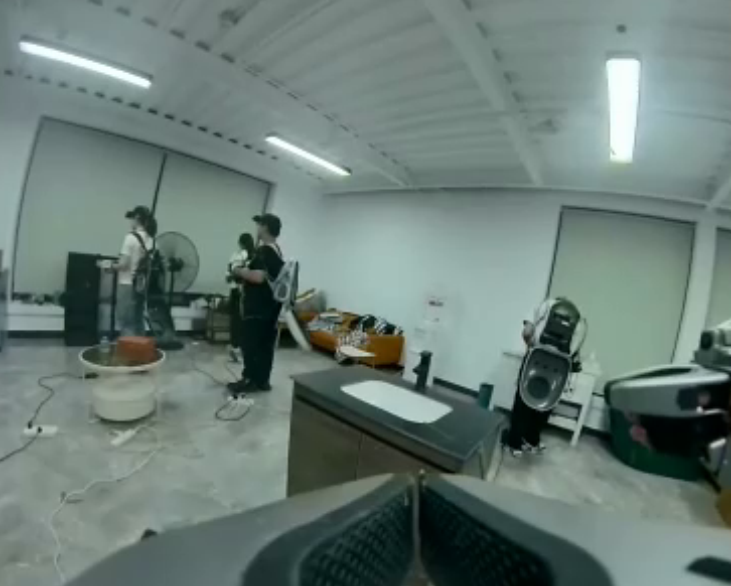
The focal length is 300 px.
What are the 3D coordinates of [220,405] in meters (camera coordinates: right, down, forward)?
(-1.269, 0.941, 2.438)

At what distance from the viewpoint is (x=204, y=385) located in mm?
2782

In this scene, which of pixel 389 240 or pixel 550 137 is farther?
pixel 389 240

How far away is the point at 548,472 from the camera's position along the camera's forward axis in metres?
1.895

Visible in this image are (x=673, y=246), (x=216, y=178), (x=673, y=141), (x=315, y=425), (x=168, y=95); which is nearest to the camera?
(x=315, y=425)

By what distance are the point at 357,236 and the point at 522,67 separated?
3.730m

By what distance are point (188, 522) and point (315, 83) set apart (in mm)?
3364

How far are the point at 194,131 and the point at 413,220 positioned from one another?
348.6 centimetres

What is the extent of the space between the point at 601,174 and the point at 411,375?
334.1 centimetres

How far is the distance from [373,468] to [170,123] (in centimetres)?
491.3

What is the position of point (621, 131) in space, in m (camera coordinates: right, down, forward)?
(1.690, -1.168, 1.535)

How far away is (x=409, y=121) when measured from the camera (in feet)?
9.721

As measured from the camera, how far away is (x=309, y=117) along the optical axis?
10.045ft

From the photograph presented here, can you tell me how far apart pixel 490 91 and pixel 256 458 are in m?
2.987

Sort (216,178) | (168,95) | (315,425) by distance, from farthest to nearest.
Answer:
1. (216,178)
2. (168,95)
3. (315,425)

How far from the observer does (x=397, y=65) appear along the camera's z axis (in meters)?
2.136

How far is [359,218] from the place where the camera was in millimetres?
5229

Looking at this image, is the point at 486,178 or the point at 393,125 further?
the point at 486,178

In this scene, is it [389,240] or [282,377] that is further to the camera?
[389,240]

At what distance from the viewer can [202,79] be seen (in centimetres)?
272.1

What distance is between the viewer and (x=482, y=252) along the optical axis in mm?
3786

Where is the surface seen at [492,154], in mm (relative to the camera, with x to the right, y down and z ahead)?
(1395, -1619, 3143)

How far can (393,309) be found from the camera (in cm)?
461.5
